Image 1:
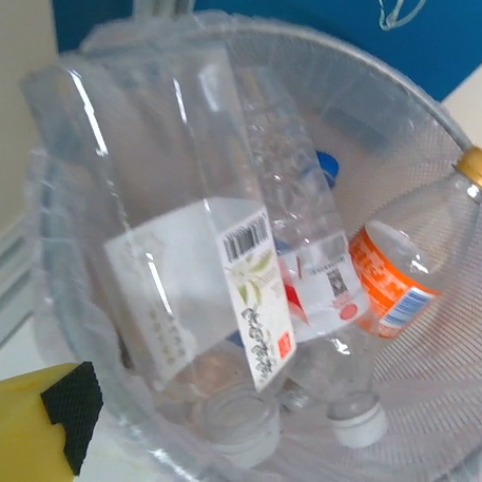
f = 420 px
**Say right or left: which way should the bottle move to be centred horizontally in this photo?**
left

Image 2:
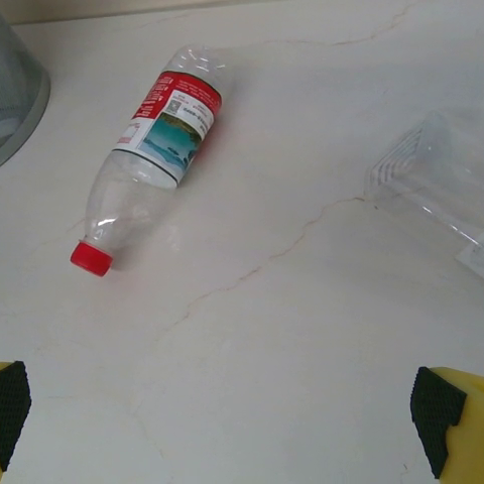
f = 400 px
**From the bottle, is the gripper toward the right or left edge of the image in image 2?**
right

